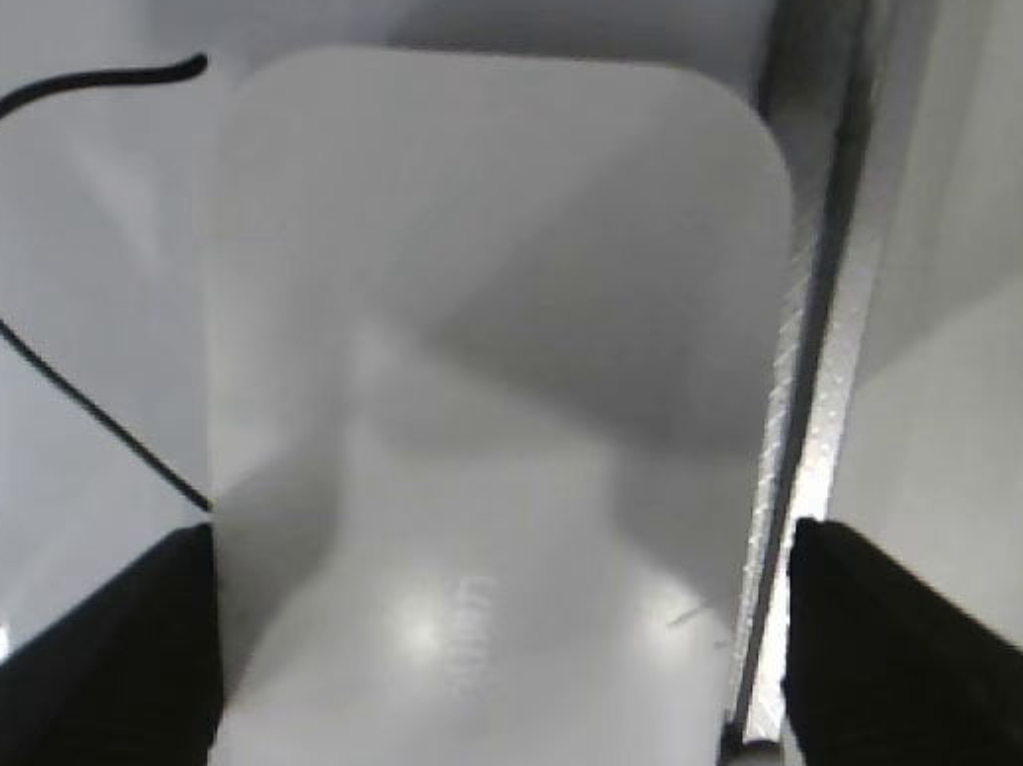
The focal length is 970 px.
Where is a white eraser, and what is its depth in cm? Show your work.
Location: (490, 340)
Opposite edges: (212, 469), (753, 469)
Size in the image = 753 - 212 = 541 px
True size ≈ 6.0 cm
Distance from the camera = focal length * true size / size in the image = 970 * 6.0 / 541 = 10.8 cm
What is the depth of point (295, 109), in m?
0.099
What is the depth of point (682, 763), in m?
0.119
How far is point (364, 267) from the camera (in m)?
0.102
